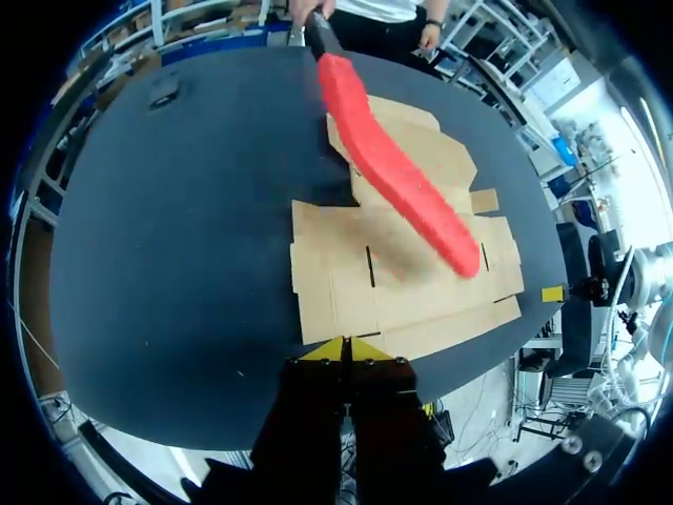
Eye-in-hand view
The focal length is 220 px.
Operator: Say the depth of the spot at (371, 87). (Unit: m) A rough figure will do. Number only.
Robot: 0.33
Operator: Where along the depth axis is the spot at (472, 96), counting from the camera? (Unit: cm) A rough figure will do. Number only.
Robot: 49
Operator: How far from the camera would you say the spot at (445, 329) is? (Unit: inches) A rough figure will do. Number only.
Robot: 9
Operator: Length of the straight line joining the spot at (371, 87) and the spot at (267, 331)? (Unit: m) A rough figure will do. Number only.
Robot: 0.43
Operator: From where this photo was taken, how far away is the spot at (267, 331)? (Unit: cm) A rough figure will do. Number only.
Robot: 19
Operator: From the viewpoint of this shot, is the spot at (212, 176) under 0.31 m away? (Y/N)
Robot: Y.
